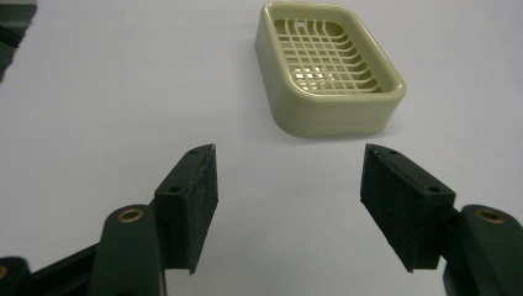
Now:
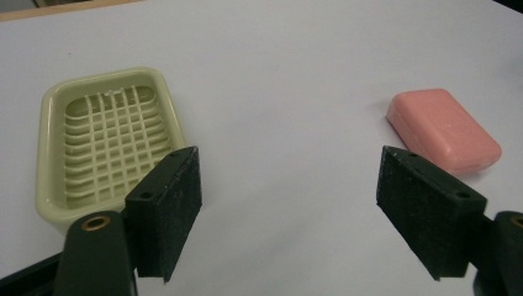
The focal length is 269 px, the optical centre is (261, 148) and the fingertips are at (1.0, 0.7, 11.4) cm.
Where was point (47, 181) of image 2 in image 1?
[288, 69]
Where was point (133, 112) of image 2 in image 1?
[326, 42]
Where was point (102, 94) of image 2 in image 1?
[299, 20]
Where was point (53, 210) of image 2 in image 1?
[300, 90]
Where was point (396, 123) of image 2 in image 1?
out of view
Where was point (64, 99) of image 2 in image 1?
[274, 15]
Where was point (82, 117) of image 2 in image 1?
[282, 35]
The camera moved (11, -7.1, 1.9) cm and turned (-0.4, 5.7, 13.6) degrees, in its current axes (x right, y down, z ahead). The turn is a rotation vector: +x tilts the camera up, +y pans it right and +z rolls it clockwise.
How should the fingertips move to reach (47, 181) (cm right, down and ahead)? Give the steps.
In image 1: (288, 69)
Lens distortion: small
Corrected for the turn = (288, 69) rotated by (0.4, -5.7, -13.6) degrees = (242, 66)
Shift in x = 242 - 47 = 195 px
Pixels from centre = 242 - 261 = -19 px
Depth = (focal length · move right - pixels from centre · move ahead) / shift = (269 · 11 - (-19) · 1.9) / 195 = (2959 - (-36.1)) / 195 = 2995.1 / 195 = 15.4 cm
Right of the camera ≈ -12.4 cm
Down from the camera ≈ 2.0 cm
From the fingertips = (right, down, depth) - fingertips = (-12.4, 2.0, 15.4) - (1.0, 0.7, 11.4) = (-13.4, 1.3, 4.0) cm
Between the fingers? no
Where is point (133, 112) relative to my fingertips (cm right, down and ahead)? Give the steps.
In image 1: (326, 42)
Lens distortion: small
Corrected for the turn = (326, 42) rotated by (0.4, -5.7, -13.6) degrees = (272, 32)
Shift in x = 272 - 133 = 139 px
Pixels from centre = 272 - 261 = 11 px
Depth = (focal length · move right - pixels from centre · move ahead) / shift = (269 · 11 - 11 · 1.9) / 139 = (2959 - 20.9) / 139 = 2938.1 / 139 = 21.1 cm
Right of the camera = (x - centre x) · depth / focal length = (133 - 261) · 21.1 / 269 = -10.0 cm
Down from the camera = (y - centre y) · depth / focal length = (112 - 148) · 21.1 / 269 = -2.8 cm
From the fingertips = (right, down, depth) - fingertips = (-10.0, -2.8, 21.1) - (1.0, 0.7, 11.4) = (-11.0, -3.5, 9.7) cm
Between the fingers? no
